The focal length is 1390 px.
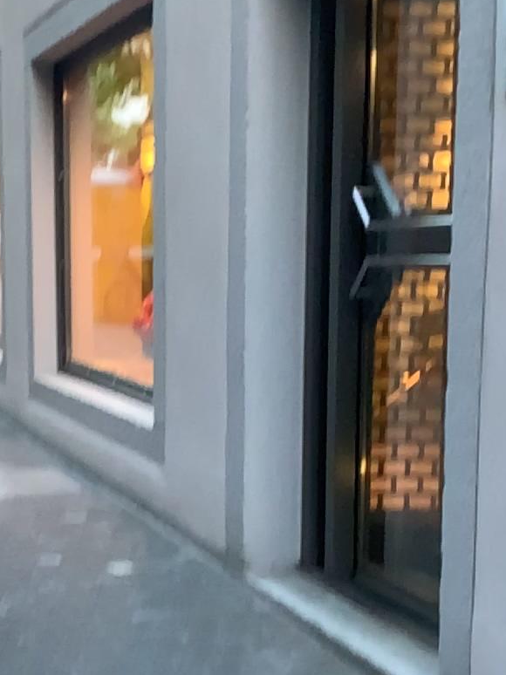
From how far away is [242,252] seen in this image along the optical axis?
445 centimetres

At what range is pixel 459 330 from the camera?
2.97 metres

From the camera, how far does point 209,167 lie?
4544 mm

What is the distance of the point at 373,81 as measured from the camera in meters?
4.12

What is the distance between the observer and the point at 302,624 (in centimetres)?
408

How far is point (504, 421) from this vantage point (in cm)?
293

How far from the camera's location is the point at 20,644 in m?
3.93

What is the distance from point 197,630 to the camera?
4.05m

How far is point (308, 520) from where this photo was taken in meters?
4.39
